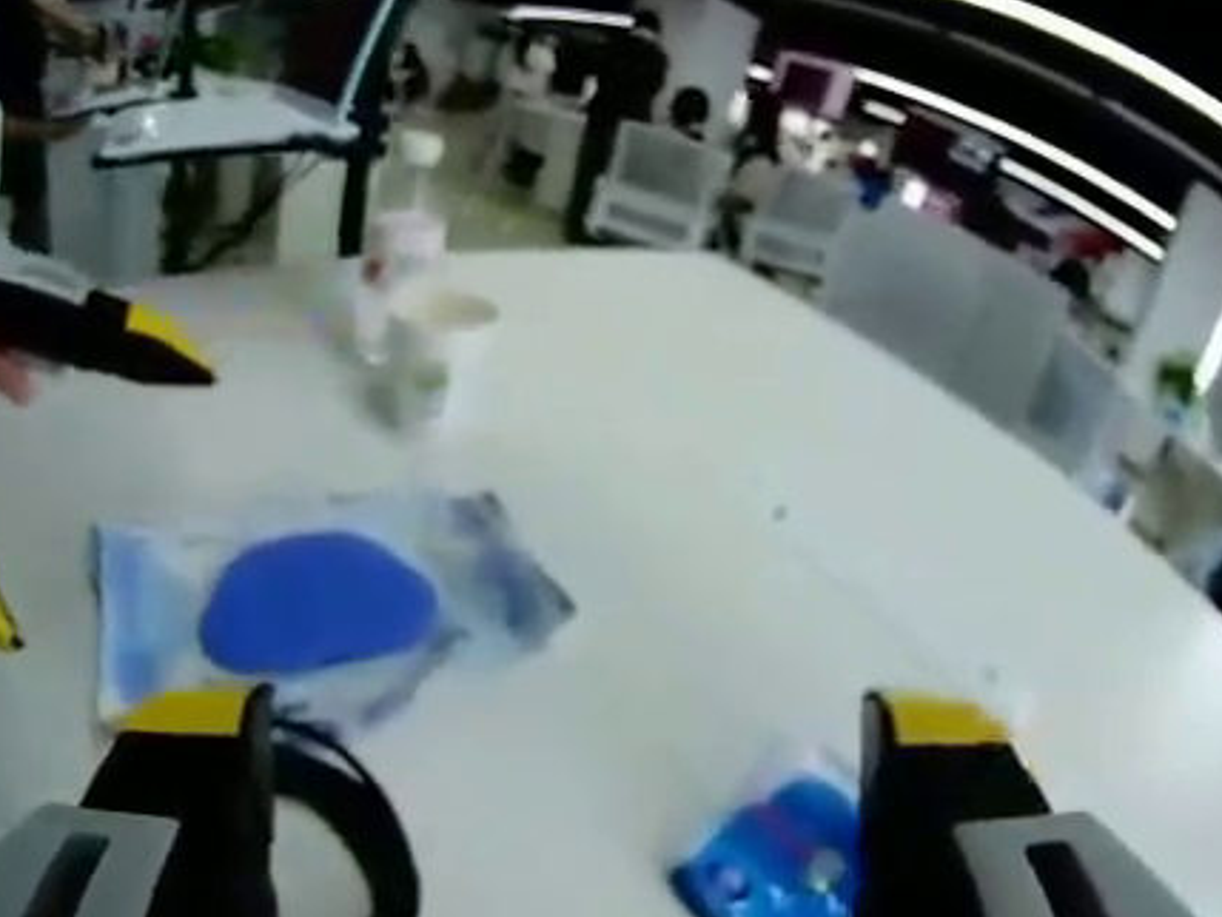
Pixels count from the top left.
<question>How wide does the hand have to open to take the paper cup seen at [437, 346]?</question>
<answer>2.4 inches wide.</answer>
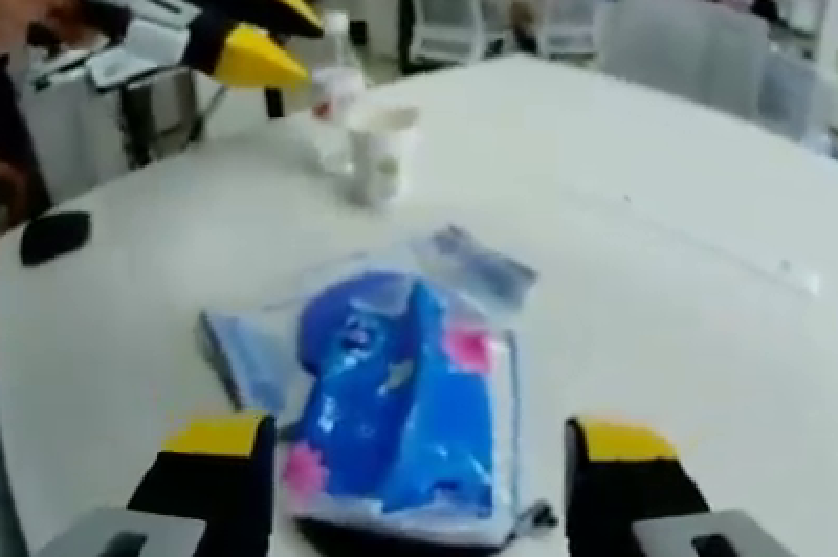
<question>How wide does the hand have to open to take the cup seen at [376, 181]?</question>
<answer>2.2 inches wide.</answer>
